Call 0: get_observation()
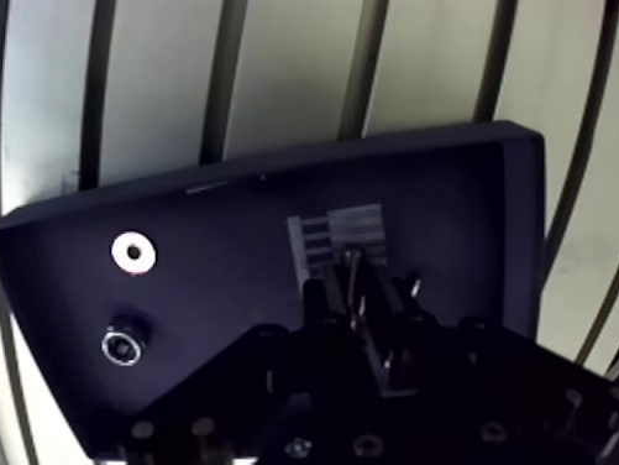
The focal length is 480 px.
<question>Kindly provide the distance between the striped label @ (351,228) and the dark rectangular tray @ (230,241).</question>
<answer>~4.7cm</answer>
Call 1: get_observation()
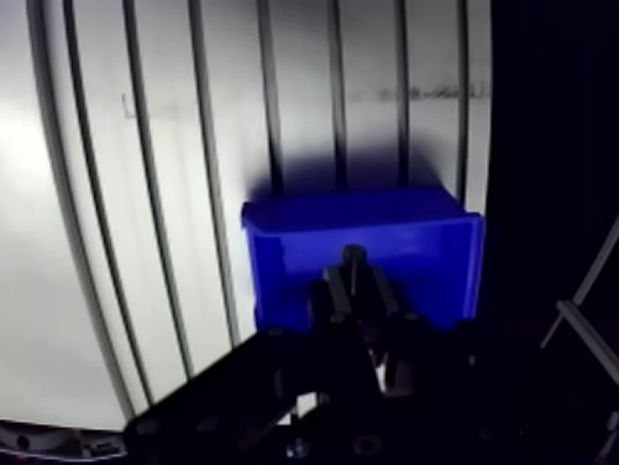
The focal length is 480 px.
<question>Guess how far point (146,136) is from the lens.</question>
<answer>Looks like 35.0cm.</answer>
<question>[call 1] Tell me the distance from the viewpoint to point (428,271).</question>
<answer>It's roughly 40.0cm from the lens.</answer>
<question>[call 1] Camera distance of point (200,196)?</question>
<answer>36.6cm from the camera.</answer>
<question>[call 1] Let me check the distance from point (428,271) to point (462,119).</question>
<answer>I get 13.2cm.</answer>
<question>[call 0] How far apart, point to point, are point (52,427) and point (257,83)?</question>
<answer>It's about 22.0cm.</answer>
